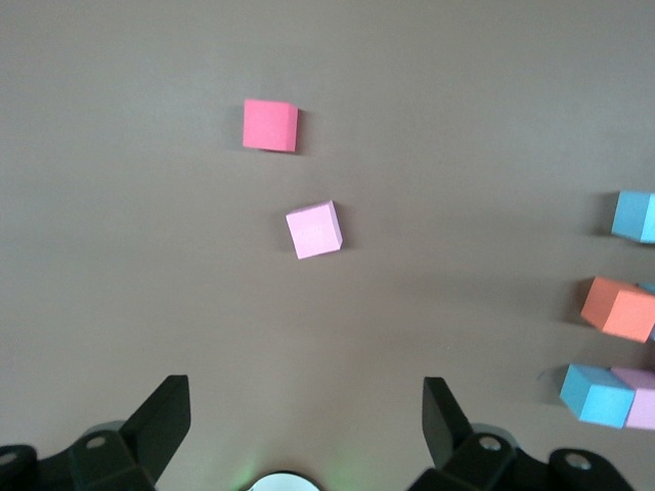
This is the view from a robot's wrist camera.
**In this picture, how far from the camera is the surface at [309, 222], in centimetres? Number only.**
53.6

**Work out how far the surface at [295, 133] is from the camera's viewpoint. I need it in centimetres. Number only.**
55.3

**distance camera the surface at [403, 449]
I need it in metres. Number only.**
0.672

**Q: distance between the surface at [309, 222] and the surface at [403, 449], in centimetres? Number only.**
42.9

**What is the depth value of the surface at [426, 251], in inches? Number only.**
23.2

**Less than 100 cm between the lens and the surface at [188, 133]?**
Yes

